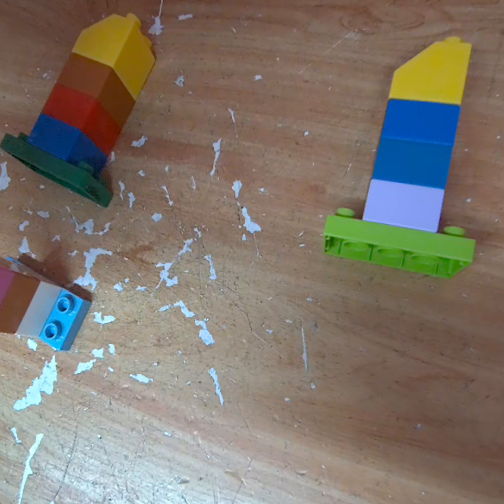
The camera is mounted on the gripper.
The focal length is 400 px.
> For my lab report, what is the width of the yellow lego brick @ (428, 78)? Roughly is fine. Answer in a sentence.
The real width of the yellow lego brick @ (428, 78) is roughly 3 cm.
